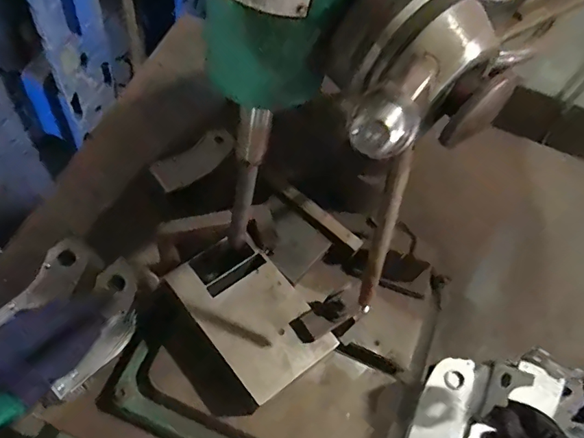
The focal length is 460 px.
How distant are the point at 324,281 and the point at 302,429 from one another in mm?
193

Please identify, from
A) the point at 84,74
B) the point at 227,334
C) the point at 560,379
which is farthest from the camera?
the point at 84,74

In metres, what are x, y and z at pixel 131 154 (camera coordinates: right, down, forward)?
(-0.268, -0.103, 0.745)

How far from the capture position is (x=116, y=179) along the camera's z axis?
73.2cm

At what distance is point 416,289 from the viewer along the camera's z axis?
640 millimetres

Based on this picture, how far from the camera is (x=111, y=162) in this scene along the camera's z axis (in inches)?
29.11

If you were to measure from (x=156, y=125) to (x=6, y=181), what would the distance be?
1.478 ft

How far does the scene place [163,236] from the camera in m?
0.536

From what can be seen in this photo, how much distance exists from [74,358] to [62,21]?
24.11 inches

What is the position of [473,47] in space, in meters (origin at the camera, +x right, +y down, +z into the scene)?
(0.084, -0.079, 0.245)

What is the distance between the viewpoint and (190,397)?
1.748ft

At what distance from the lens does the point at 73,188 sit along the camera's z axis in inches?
28.28

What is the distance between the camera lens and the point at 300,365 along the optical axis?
48.8 centimetres

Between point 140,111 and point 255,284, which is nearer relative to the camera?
point 255,284

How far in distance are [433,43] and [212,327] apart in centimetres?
35.9

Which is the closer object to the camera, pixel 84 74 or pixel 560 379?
pixel 560 379

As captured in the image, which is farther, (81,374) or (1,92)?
(1,92)

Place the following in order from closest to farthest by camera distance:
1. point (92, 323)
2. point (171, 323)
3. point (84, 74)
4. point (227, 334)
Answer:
1. point (92, 323)
2. point (227, 334)
3. point (171, 323)
4. point (84, 74)

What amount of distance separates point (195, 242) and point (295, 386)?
21.6cm

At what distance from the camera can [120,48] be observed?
0.940 meters

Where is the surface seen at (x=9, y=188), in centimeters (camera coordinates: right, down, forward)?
(-64.0, -6.7, 97.3)

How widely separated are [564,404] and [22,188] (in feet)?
3.620

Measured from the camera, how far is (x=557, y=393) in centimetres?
64.5
